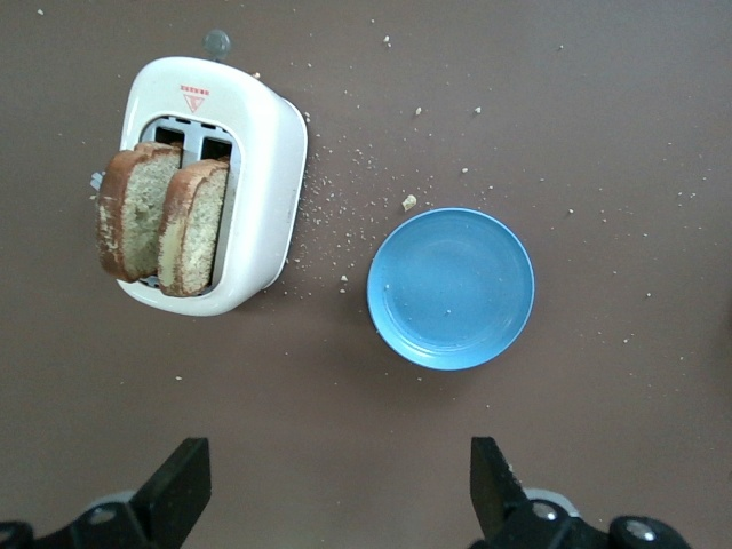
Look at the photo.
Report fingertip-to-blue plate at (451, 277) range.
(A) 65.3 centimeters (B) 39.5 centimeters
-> (B)
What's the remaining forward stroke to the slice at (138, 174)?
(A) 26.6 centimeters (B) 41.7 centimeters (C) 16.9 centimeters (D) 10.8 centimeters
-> (C)
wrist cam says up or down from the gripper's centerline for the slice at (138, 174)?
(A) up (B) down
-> (A)
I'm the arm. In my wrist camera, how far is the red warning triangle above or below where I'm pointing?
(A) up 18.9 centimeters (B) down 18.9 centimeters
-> (A)
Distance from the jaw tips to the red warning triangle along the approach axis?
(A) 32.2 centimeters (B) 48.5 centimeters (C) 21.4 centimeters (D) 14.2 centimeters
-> (C)
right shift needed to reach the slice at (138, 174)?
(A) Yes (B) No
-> (B)
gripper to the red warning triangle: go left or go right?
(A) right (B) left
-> (B)
